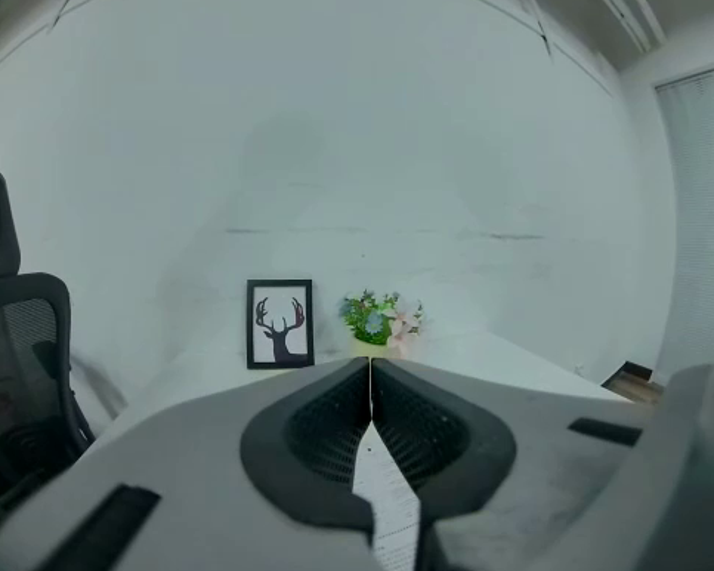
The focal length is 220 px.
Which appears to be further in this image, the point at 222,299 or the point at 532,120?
the point at 532,120

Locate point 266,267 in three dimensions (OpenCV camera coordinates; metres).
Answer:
(-0.211, -0.040, 0.504)

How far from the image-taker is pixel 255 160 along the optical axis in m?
0.451

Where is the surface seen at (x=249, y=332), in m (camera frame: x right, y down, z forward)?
(-0.243, 0.110, 0.486)

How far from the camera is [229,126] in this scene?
1.376ft

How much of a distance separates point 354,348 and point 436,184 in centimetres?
47.0

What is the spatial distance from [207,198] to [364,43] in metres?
0.617

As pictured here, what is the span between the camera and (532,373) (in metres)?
0.446

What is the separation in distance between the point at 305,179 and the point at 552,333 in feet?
3.452

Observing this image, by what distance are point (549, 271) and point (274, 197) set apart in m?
0.952

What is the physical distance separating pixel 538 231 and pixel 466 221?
339mm

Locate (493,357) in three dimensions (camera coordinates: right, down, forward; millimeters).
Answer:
(372, 210, 557)

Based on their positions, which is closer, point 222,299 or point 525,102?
point 222,299

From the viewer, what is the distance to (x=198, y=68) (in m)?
0.358

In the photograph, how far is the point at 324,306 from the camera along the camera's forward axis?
543mm

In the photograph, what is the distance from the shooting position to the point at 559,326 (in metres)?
0.736

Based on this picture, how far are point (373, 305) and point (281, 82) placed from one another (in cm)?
60.0

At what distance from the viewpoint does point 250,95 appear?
40.9 centimetres

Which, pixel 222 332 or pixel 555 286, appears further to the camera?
pixel 555 286

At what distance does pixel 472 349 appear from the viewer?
61.9cm

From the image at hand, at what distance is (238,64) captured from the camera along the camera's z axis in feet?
1.242
